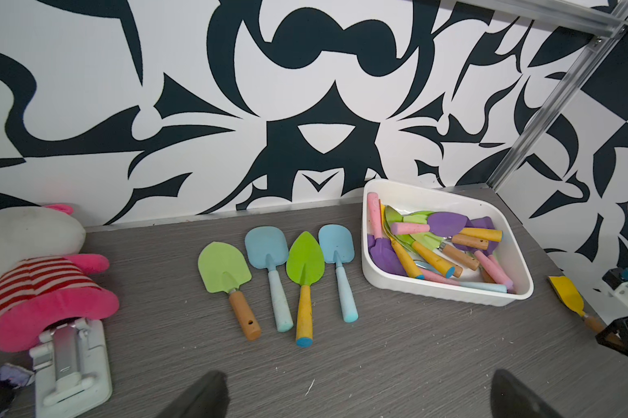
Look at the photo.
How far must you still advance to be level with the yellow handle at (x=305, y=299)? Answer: About 30.3 centimetres, forward only.
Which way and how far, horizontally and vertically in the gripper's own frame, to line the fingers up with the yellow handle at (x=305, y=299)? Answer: The alignment correction needed for the yellow handle at (x=305, y=299) in the tool frame is 7.9 centimetres left and 21.4 centimetres down.
